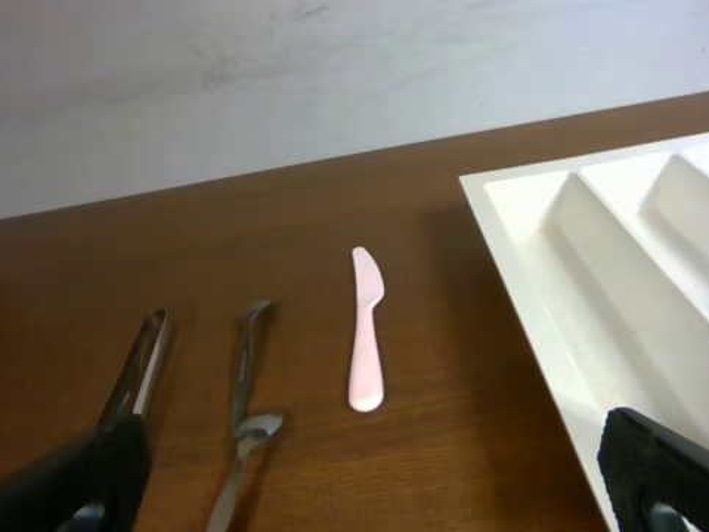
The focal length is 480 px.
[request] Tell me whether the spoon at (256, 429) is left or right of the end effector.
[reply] left
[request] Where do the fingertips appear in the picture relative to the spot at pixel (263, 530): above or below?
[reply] above
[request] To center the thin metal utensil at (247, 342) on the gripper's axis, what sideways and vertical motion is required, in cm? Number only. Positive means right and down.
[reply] [-9.8, 13.5]
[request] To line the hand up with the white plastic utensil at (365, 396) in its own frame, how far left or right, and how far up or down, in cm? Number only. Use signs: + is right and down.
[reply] [-0.8, 13.2]
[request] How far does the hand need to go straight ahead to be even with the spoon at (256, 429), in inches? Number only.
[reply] 5.8
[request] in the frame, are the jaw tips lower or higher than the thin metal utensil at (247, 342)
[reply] lower
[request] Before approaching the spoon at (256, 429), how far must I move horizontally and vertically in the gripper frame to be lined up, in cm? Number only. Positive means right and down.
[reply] [-7.4, 14.4]
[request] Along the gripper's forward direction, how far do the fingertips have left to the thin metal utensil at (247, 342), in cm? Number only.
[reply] 22.5
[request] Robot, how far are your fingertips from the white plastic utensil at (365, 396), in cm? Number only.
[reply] 20.9
